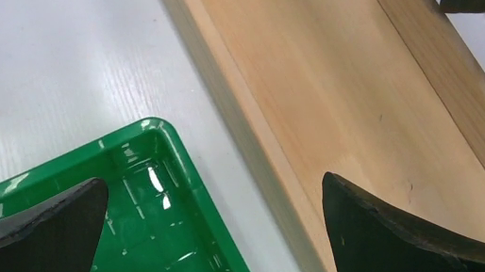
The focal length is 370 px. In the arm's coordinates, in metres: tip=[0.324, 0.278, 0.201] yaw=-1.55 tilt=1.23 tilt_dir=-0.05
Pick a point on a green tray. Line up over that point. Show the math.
Green tray: pixel (166, 251)
Going straight down, the gripper lands at: (179, 229)
Offset right in the picture: about -0.010 m
Offset up in the picture: about -0.017 m
Picture right, in the arm's axes = (cos(yaw), sin(yaw)) = (cos(-1.55), sin(-1.55)) = (0.021, -1.000)
Picture up, in the arm's axes = (-sin(yaw), cos(yaw)) = (1.000, 0.021)
Move = offset right * picture right + offset up * picture up = -0.010 * (0.021, -1.000) + (-0.017) * (1.000, 0.021) = (-0.017, 0.010) m
Goal = tip + move = (0.324, 0.278) + (-0.017, 0.010) = (0.307, 0.288) m
Distance to move = sqrt((-0.017)^2 + 0.010^2) = 0.01972 m
Lined up already (within 0.02 m)? 0.01972 < 0.02, so yes
